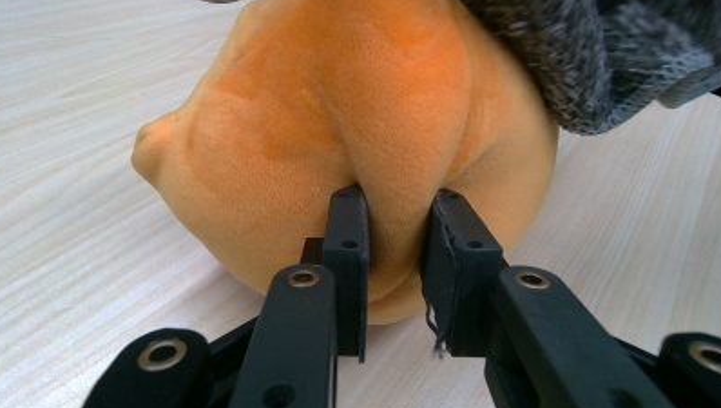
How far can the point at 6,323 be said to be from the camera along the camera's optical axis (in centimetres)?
14.3

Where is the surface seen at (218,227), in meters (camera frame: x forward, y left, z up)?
(0.116, 0.042, -0.007)

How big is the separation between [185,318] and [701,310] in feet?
0.787

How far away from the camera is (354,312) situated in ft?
0.258

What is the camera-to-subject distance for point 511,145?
0.372 ft

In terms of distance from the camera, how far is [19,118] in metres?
0.215

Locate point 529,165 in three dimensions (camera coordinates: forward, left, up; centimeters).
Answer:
(12.7, -5.5, 1.2)

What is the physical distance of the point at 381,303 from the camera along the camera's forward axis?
12.1 cm

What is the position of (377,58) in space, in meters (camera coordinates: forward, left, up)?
(0.105, -0.005, 0.039)

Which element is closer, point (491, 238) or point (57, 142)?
point (491, 238)

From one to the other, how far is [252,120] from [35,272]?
0.384 ft

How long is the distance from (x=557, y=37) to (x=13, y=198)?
0.758ft

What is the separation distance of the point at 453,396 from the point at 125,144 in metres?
0.205

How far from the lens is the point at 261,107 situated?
120 mm

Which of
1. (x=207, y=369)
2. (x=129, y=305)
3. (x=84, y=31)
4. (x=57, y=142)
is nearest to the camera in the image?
(x=207, y=369)

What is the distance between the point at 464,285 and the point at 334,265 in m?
0.026

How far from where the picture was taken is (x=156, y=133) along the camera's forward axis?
0.121m

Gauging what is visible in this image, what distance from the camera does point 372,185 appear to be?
95 mm

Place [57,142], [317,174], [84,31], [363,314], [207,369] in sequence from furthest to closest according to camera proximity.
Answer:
[84,31], [57,142], [317,174], [363,314], [207,369]

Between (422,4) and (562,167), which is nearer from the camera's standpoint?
(422,4)

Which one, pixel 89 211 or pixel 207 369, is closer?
pixel 207 369

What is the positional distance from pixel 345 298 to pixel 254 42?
0.278 ft

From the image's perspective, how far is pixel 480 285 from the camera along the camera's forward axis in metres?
0.077
